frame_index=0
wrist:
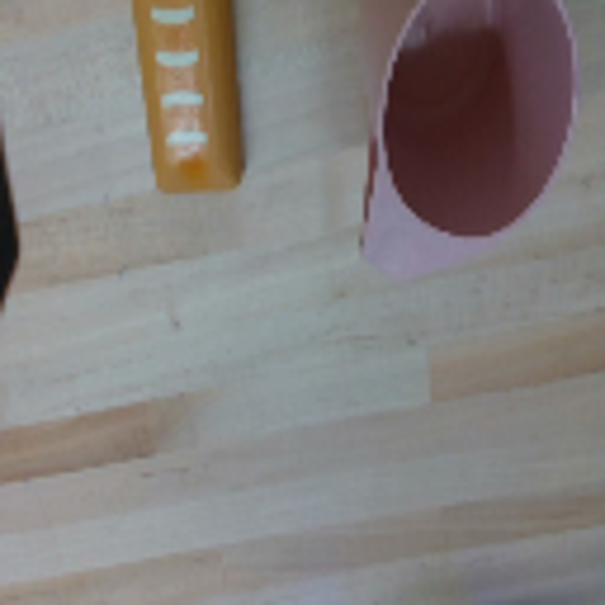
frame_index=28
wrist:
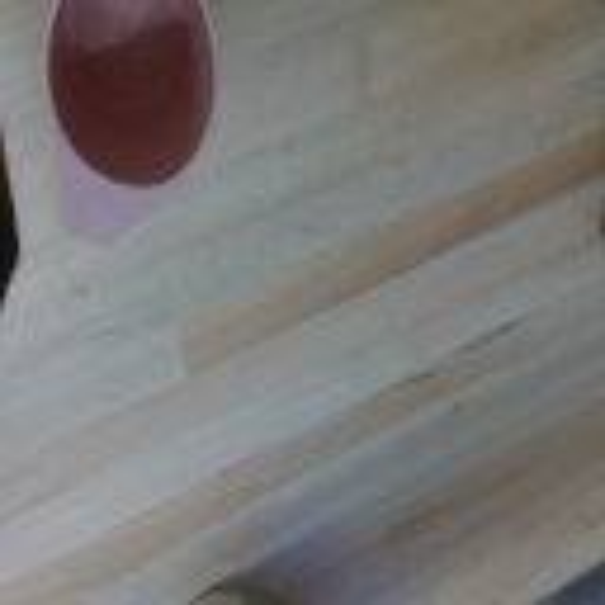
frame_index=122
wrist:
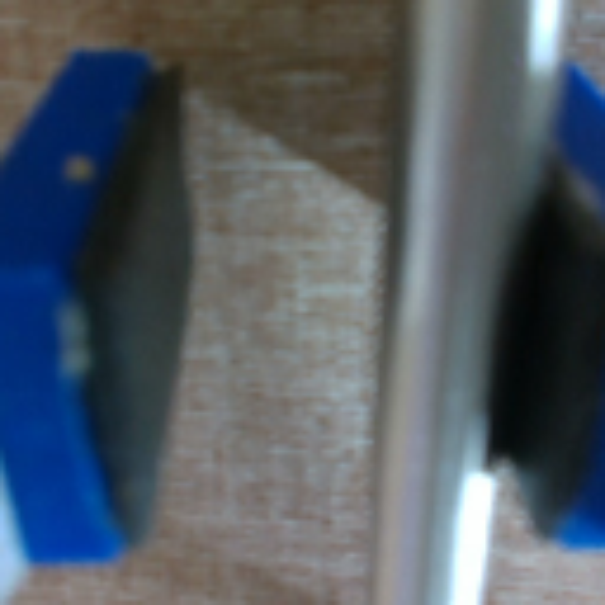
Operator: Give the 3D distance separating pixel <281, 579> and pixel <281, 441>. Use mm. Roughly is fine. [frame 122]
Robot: 19 mm
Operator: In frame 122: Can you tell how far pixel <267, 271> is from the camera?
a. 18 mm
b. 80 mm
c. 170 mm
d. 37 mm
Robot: b
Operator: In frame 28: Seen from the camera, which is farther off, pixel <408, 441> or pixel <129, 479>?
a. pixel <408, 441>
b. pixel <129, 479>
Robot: a
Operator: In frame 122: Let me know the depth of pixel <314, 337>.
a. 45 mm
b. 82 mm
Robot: b
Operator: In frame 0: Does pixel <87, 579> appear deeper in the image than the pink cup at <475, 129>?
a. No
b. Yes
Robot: b
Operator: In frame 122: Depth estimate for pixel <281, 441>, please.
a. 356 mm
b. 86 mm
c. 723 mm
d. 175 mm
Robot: b
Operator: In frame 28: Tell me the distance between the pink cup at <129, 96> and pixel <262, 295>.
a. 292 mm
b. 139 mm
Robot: b
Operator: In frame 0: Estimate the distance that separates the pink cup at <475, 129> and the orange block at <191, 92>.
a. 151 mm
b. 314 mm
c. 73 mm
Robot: a
